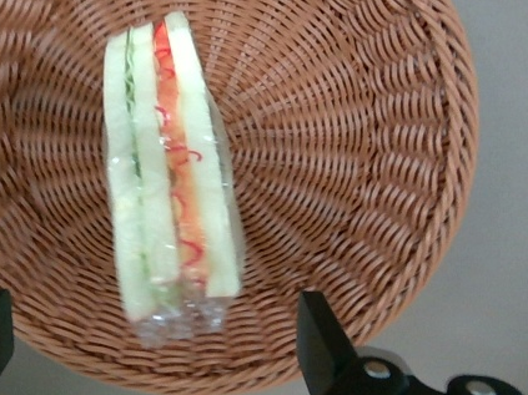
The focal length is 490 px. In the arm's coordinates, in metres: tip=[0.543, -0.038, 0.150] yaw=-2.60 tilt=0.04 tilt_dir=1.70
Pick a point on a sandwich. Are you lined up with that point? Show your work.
Sandwich: at (167, 176)
Where the gripper would land: (163, 265)
Gap right in the image ≈ 0.000 m
Gap up in the image ≈ 0.029 m
Image right, in the arm's axes = (cos(yaw), sin(yaw)) = (cos(-2.60), sin(-2.60)) = (-0.857, -0.516)
Image up, in the arm's axes = (-sin(yaw), cos(yaw)) = (0.516, -0.857)
Move = gap right · image right + gap up · image up = 0.000 · (-0.857, -0.516) + 0.029 · (0.516, -0.857) = (0.015, -0.025) m
Target = tip + move = (0.543, -0.038) + (0.015, -0.025) = (0.558, -0.063) m
Distance to move = √(0.015² + (-0.025)²) = 0.029 m
Lined up (within 0.02 m)? 0.029 ≥ 0.02, so no
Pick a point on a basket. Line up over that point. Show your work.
Basket: at (353, 87)
Where the gripper would land: (163, 265)
Gap right in the image ≈ 0.104 m
Gap up in the image ≈ 0.059 m
Image right, in the arm's axes = (cos(yaw), sin(yaw)) = (cos(-2.60), sin(-2.60)) = (-0.857, -0.516)
Image up, in the arm's axes = (-sin(yaw), cos(yaw)) = (0.516, -0.857)
Move = gap right · image right + gap up · image up = 0.104 · (-0.857, -0.516) + 0.059 · (0.516, -0.857) = (-0.059, -0.104) m
Target = tip + move = (0.543, -0.038) + (-0.059, -0.104) = (0.484, -0.142) m
Distance to move = √((-0.059)² + (-0.104)²) = 0.120 m
Lined up already (within 0.02 m)? 0.120 ≥ 0.02, so no
